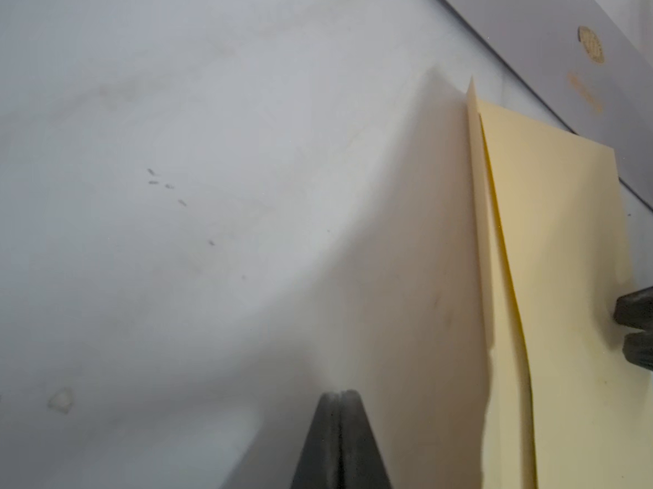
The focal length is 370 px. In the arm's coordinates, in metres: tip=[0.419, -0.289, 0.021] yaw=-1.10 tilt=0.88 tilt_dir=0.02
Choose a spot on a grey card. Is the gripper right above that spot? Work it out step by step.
Grey card: at (563, 54)
Going straight down, the gripper lands at: (329, 408)
Offset right in the image ≈ 0.141 m
Offset up in the image ≈ 0.154 m
Image right, in the arm's axes = (cos(yaw), sin(yaw)) = (cos(-1.10), sin(-1.10)) = (0.454, -0.891)
Image up, in the arm's axes = (-sin(yaw), cos(yaw)) = (0.891, 0.454)
Move = offset right × image right + offset up × image up = 0.141 × (0.454, -0.891) + 0.154 × (0.891, 0.454) = (0.201, -0.056) m
Target = tip + move = (0.419, -0.289) + (0.201, -0.056) = (0.620, -0.345) m
Distance to move = √(0.201² + (-0.056)²) = 0.209 m
Lined up (within 0.02 m)? 0.209 ≥ 0.02, so no
